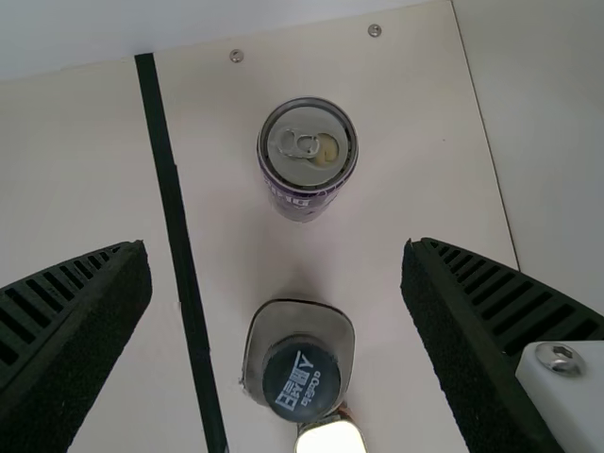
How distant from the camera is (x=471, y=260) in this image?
0.317ft

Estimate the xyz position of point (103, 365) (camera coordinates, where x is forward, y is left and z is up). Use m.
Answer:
(0.086, 0.047, -0.033)

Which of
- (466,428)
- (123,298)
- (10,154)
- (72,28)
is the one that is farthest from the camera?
(10,154)

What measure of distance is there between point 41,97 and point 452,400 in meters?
0.424

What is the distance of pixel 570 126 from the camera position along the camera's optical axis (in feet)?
0.865

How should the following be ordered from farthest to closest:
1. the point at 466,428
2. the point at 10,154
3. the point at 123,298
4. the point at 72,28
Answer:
the point at 10,154 → the point at 72,28 → the point at 123,298 → the point at 466,428

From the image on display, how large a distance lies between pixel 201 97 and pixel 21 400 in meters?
0.336

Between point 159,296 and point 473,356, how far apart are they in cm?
31.8

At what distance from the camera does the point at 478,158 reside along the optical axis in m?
0.359

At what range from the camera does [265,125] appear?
0.663ft

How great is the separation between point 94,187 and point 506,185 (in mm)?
389

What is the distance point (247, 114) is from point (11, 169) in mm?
228

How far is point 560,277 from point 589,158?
105mm

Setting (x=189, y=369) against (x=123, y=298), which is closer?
(x=123, y=298)

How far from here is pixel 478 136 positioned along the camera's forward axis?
0.361m

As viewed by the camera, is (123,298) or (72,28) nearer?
(123,298)

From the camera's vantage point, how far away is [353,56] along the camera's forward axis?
363mm

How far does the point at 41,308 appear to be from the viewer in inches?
3.10

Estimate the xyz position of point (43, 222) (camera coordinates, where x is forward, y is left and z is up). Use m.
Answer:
(0.343, 0.241, 0.003)

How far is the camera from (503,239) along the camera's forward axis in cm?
35.3

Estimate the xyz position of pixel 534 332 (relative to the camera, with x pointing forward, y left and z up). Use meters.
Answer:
(0.072, -0.046, -0.021)

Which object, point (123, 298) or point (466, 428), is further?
point (123, 298)

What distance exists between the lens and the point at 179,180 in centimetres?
34.9
